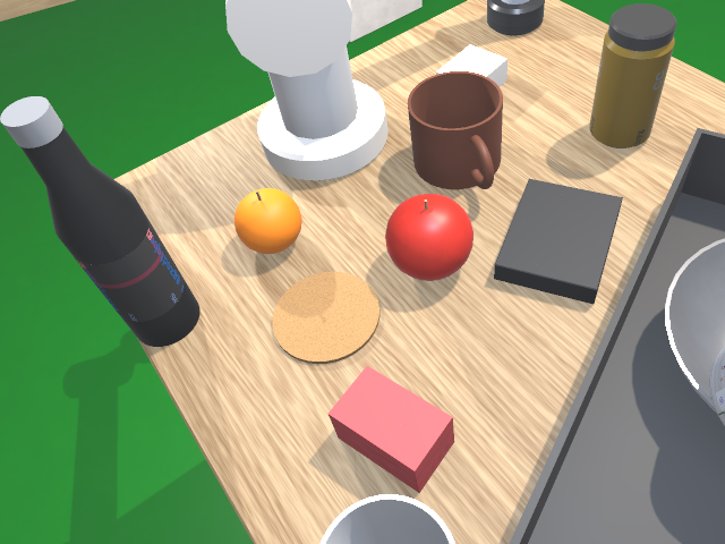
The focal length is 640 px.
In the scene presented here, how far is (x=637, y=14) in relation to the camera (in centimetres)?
56.1

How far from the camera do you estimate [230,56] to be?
8.066 ft

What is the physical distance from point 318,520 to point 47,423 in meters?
1.339

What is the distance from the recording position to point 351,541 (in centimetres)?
37.7

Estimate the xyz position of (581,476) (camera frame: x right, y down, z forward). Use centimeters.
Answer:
(15.5, 14.4, 44.2)

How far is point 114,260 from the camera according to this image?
47.9 cm

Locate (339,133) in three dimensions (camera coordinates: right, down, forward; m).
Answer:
(-0.024, -0.143, 0.661)

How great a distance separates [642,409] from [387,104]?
43.9cm

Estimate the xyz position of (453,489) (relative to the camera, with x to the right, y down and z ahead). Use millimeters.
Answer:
(65, 155, 453)

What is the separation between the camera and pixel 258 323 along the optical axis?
1.868 feet

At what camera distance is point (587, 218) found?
22.09 inches

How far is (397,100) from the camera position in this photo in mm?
739

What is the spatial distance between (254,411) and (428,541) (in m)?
0.192

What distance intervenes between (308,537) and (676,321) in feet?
1.028

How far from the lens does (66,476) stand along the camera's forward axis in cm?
147.4

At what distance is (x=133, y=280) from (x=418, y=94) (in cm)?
32.3

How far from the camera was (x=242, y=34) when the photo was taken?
54.8 centimetres
